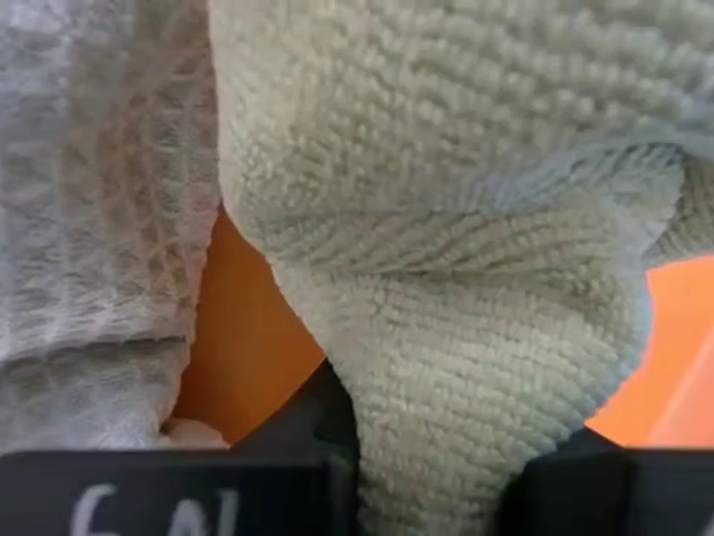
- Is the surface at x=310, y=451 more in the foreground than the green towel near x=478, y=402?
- Yes
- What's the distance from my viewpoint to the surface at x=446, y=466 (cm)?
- 6.0cm
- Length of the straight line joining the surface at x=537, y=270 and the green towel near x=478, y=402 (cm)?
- 2.1cm
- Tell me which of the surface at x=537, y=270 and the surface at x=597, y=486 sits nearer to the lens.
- The surface at x=597, y=486
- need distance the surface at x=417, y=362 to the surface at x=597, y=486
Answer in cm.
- 2.7cm
